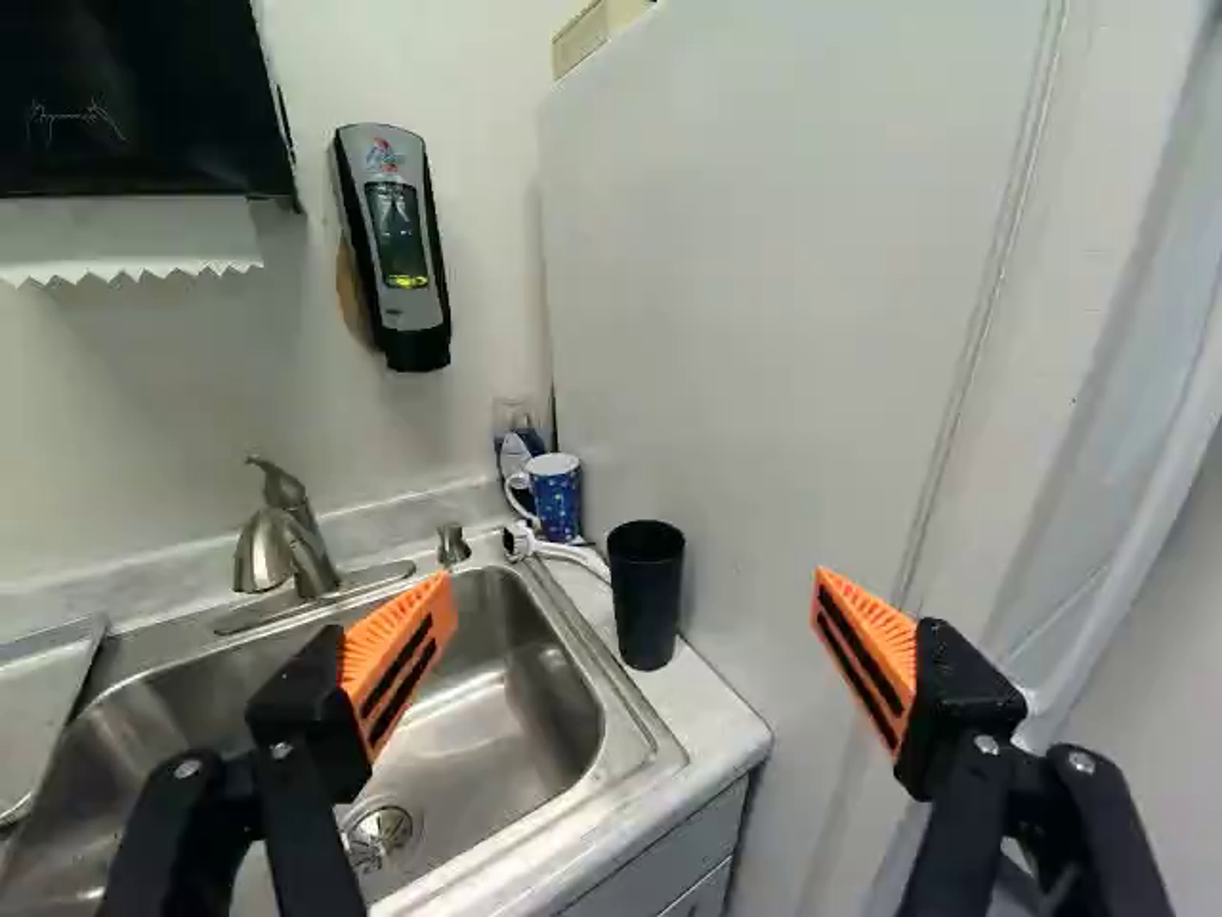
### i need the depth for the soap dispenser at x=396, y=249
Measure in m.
0.575m.

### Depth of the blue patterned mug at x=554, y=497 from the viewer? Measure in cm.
74.3cm.

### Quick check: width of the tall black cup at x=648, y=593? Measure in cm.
7.4cm.

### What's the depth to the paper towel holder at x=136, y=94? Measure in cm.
33.9cm.

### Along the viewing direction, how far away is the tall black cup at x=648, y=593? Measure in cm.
48.8cm.

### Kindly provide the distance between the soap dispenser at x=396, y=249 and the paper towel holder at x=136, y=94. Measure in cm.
25.6cm.

